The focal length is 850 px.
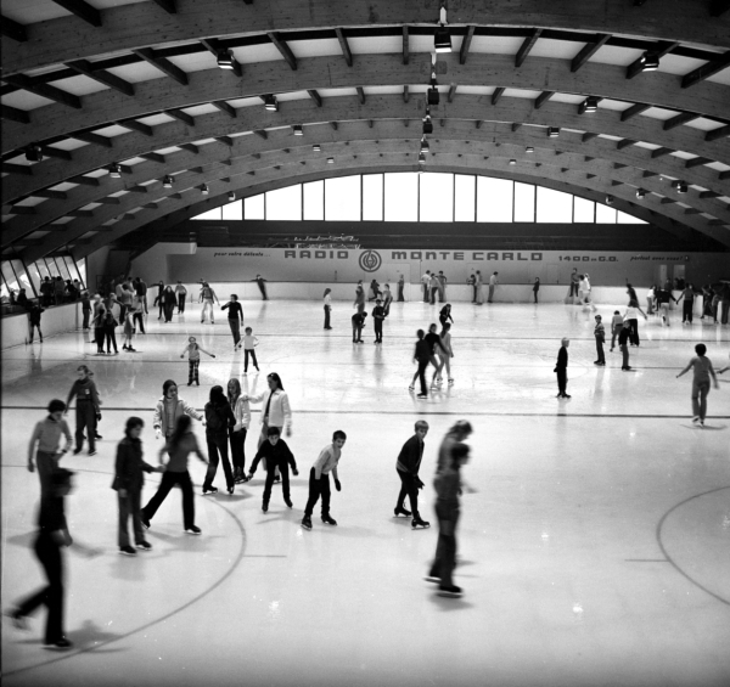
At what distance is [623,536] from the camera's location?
9.11 meters

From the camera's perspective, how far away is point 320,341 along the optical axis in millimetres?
26891

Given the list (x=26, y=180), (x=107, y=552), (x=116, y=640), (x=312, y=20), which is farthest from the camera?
(x=26, y=180)

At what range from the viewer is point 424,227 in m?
48.6

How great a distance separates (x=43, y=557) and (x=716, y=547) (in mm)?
6499

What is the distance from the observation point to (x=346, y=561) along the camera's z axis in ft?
27.1

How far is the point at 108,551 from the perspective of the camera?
845 centimetres

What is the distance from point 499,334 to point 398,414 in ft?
46.7

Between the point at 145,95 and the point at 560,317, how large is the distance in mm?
21366

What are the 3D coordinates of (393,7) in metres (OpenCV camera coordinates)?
(0.51, -6.01, 15.27)

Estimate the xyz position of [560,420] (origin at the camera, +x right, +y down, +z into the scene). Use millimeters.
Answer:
(3524, 1383, 15383)

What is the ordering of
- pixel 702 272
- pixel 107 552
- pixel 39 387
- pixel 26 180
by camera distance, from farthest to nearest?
pixel 702 272 > pixel 26 180 > pixel 39 387 > pixel 107 552

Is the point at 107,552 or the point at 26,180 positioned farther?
the point at 26,180

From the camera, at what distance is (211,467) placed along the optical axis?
10.4 metres

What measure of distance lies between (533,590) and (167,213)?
4025cm

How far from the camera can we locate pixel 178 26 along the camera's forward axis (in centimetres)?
1502

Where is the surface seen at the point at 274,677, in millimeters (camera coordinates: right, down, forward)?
(-637, 2351, 5988)

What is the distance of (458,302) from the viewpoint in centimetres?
4534

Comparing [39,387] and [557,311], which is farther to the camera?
[557,311]

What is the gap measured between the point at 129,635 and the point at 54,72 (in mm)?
15191

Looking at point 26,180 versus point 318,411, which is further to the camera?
point 26,180

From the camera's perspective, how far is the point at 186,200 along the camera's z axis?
146 feet

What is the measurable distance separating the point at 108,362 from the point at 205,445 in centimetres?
1028
